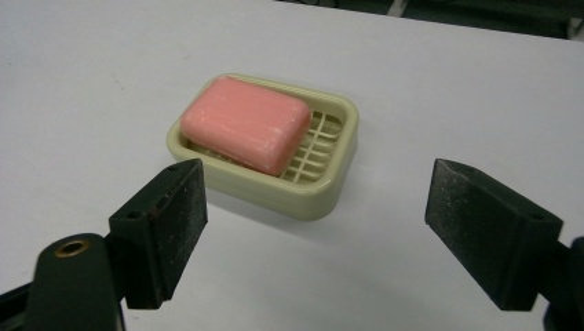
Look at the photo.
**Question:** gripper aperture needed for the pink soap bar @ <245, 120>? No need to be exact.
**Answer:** 5 cm wide.

